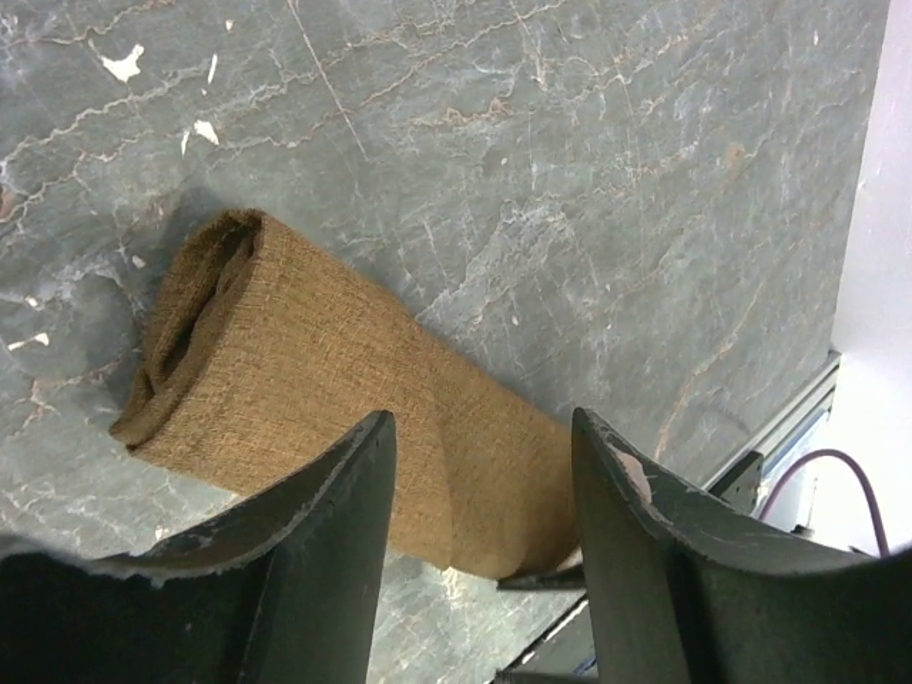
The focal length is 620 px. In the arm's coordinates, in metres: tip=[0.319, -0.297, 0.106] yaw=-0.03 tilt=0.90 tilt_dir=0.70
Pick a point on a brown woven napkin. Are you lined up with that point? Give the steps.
Brown woven napkin: pixel (288, 348)
Where the gripper would land, going straight down: (324, 347)
Gap right in the picture: about -0.013 m
Gap up in the picture: about 0.003 m
Picture right, in the arm's axes = (cos(yaw), sin(yaw)) = (cos(-0.03), sin(-0.03)) = (1.000, -0.030)
Picture up, in the arm's axes = (-sin(yaw), cos(yaw)) = (0.030, 1.000)
Move = gap right * picture right + gap up * picture up = -0.013 * (1.000, -0.030) + 0.003 * (0.030, 1.000) = (-0.013, 0.003) m
Target = tip + move = (0.319, -0.297) + (-0.013, 0.003) = (0.306, -0.294) m
Distance to move = sqrt((-0.013)^2 + 0.003^2) = 0.013 m
Lined up (within 0.02 m)? 0.013 < 0.02, so yes
